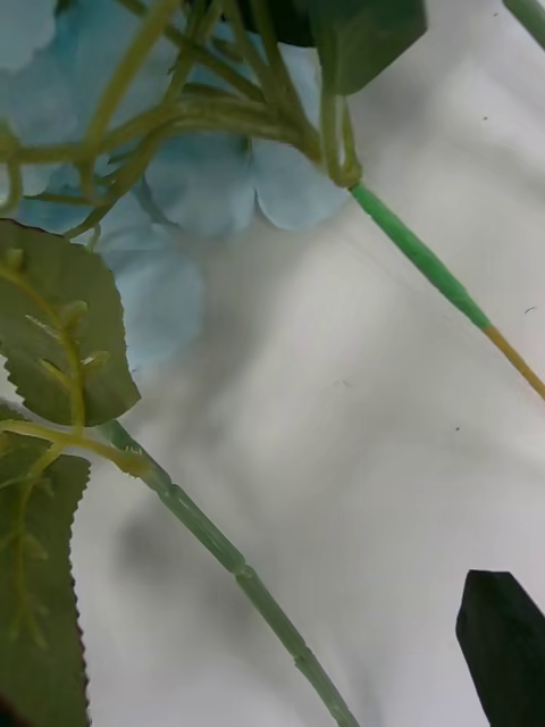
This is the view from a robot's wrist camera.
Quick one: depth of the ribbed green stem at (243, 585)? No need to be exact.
around 14 centimetres
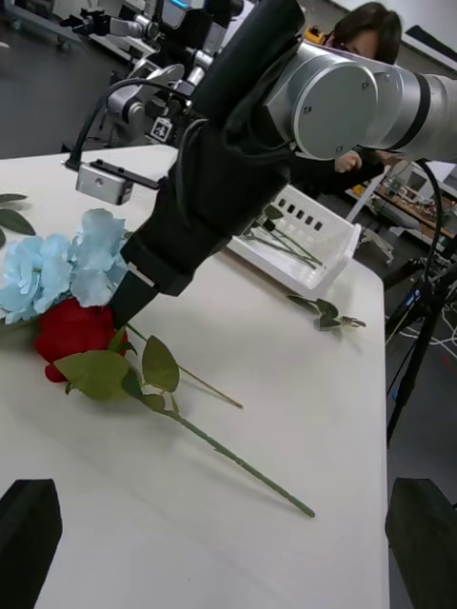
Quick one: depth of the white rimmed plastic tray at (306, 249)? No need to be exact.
around 88 centimetres
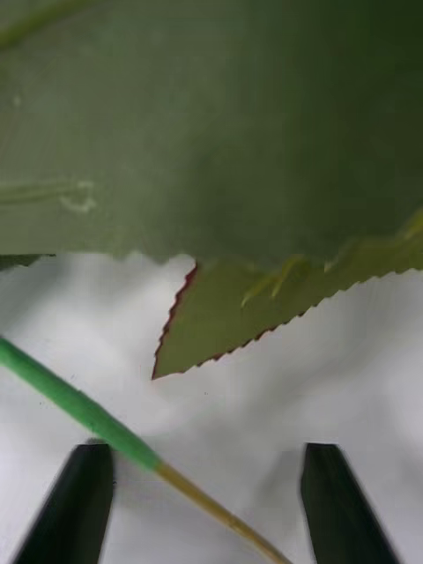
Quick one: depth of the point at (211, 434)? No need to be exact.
around 11 centimetres
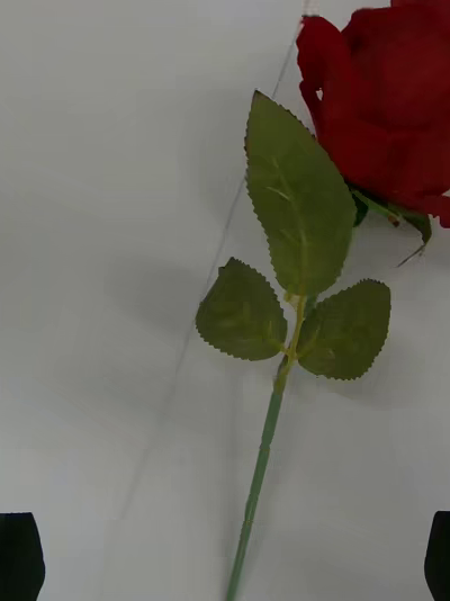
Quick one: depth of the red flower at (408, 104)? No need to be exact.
around 13 centimetres
